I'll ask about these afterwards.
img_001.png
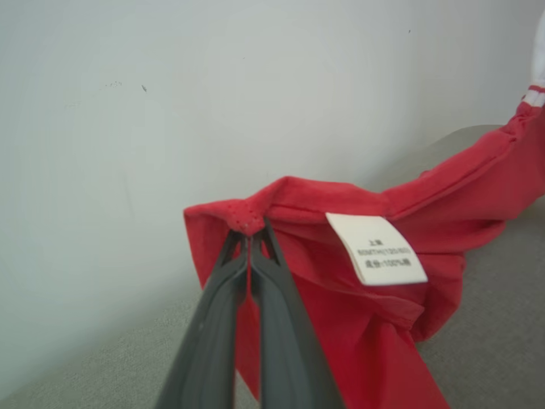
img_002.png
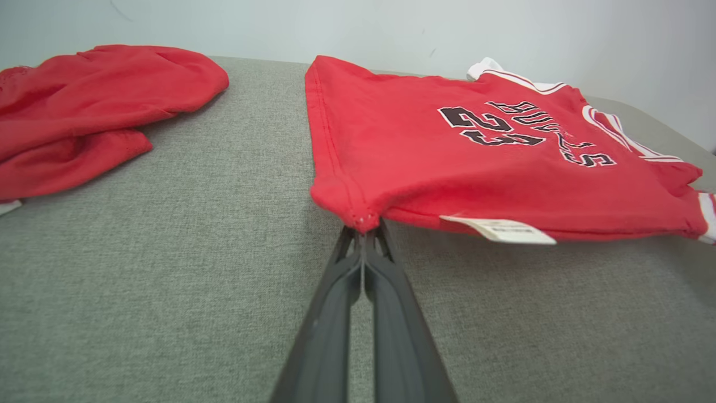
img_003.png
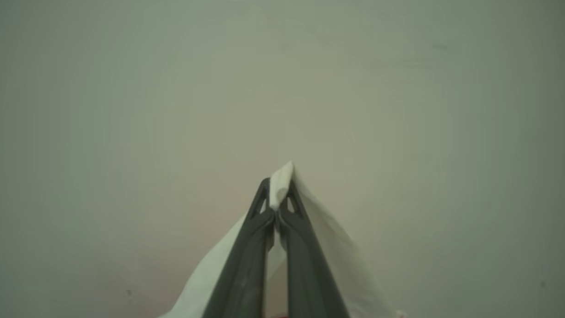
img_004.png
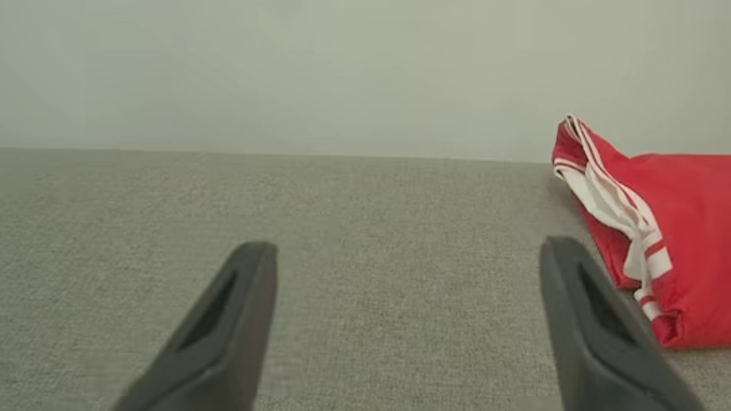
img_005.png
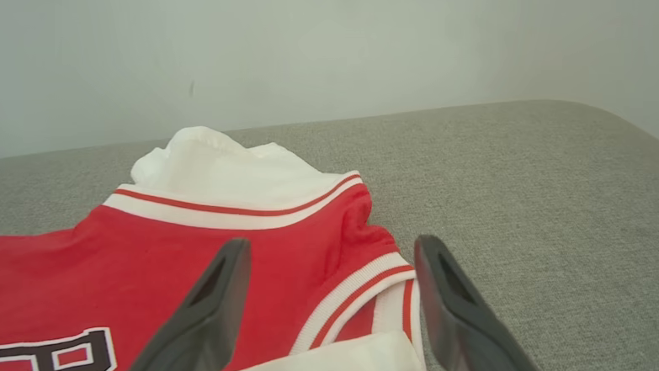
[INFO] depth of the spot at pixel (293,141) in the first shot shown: 53.5 centimetres
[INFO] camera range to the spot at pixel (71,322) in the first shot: 38.7 centimetres
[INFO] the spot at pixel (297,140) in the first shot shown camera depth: 54.0 centimetres
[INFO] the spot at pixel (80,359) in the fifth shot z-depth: 16.8 centimetres
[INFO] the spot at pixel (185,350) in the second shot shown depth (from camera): 11.7 centimetres
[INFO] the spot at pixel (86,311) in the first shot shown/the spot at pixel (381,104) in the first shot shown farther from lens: the spot at pixel (381,104) in the first shot shown
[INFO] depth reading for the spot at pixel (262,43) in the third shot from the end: 33.8 centimetres
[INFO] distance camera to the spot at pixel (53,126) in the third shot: 39.5 centimetres
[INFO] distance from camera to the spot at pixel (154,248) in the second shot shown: 14.5 centimetres
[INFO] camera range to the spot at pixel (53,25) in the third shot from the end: 37.0 centimetres
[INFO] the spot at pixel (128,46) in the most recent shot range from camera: 50.3 centimetres
